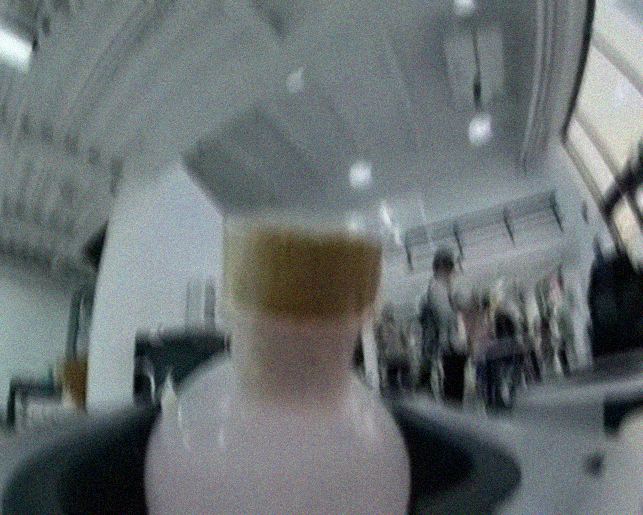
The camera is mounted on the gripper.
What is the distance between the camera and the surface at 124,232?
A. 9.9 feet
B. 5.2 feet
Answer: B
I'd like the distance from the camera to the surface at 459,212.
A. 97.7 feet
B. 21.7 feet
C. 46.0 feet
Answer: B
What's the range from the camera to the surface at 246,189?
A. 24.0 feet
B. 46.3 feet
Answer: A
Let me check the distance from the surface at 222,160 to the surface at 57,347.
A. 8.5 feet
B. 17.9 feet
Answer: B
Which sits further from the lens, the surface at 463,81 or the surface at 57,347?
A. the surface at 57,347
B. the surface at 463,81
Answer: B
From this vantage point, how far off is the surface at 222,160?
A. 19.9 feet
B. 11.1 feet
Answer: A
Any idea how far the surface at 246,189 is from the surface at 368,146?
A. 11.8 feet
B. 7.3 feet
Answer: A
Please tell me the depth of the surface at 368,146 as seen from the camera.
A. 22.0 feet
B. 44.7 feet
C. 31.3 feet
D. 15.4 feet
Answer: A
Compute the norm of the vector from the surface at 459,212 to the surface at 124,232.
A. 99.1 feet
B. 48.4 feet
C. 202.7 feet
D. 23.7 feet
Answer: D
